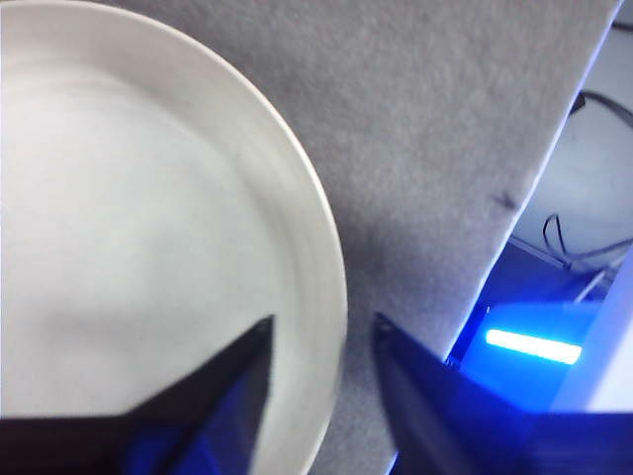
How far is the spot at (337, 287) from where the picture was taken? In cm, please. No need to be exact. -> Around 15 centimetres.
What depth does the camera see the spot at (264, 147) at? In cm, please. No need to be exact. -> Close to 16 centimetres.
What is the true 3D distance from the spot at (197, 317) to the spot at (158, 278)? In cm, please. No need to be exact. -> They're about 2 centimetres apart.
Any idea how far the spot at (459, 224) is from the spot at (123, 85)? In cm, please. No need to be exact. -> My estimate is 14 centimetres.
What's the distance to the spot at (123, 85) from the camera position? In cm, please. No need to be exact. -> Estimated at 17 centimetres.
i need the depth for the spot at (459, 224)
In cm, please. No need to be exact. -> The depth is 17 centimetres.
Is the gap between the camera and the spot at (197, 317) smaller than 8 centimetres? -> no
